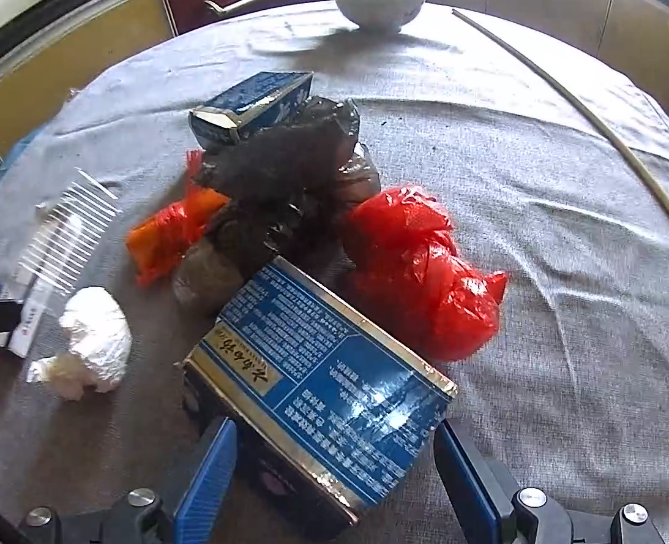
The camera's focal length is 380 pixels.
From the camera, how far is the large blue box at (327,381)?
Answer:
~11.2 centimeters
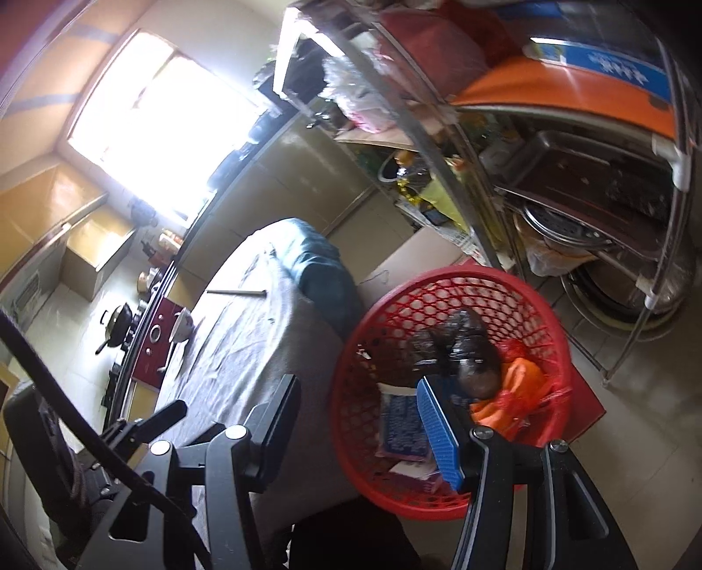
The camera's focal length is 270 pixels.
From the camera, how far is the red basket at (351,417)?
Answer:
~27.8 centimeters
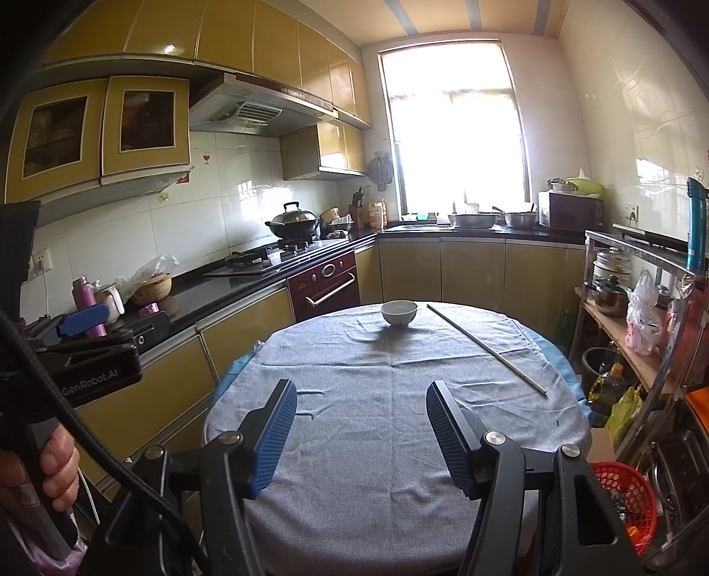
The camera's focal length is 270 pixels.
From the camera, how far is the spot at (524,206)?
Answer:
~162.1 centimeters
